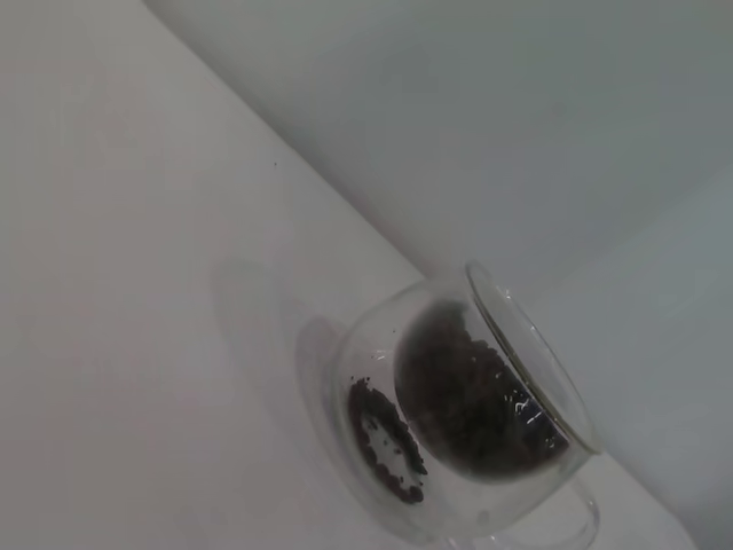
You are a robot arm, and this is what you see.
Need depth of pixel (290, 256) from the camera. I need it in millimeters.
Somewhere near 357 mm.
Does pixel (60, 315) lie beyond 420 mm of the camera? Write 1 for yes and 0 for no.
0
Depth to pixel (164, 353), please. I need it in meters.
Estimated at 0.228 m.
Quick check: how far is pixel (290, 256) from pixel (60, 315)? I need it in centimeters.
~16.5 cm
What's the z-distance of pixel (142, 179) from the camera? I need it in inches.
That's 11.1 in.
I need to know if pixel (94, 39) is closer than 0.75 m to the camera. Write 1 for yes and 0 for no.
1
